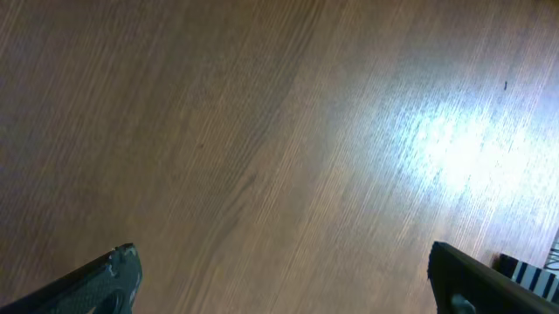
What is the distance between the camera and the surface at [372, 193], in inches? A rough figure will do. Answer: 13 inches
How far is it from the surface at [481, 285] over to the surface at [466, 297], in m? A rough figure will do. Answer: 0.01 metres
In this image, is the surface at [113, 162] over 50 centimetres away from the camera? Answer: no
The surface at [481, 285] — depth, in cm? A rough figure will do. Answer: 7 centimetres
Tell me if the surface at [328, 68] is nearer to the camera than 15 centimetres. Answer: no
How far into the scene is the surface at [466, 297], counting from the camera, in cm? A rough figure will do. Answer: 8 centimetres
